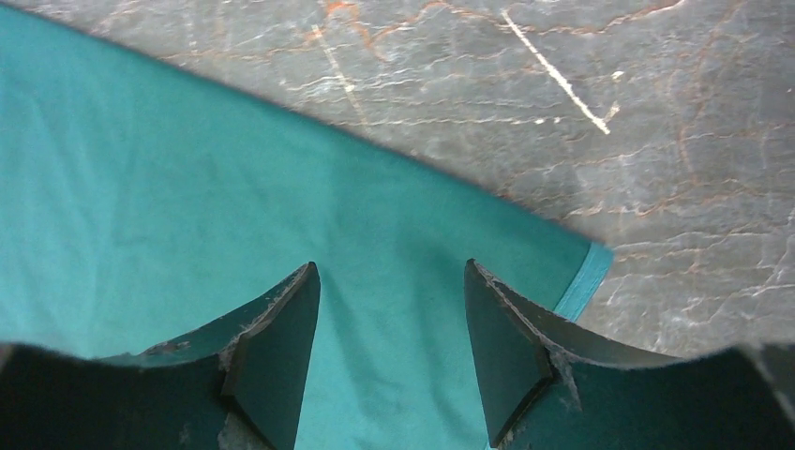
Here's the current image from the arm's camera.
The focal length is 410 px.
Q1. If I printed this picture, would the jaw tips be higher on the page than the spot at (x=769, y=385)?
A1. Yes.

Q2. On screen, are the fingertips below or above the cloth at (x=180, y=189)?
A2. In the picture, the fingertips are below the cloth at (x=180, y=189).

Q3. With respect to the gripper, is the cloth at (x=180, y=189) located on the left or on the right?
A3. Left.

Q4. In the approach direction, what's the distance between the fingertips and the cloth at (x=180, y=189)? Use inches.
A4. 3.0 inches along the approach axis.

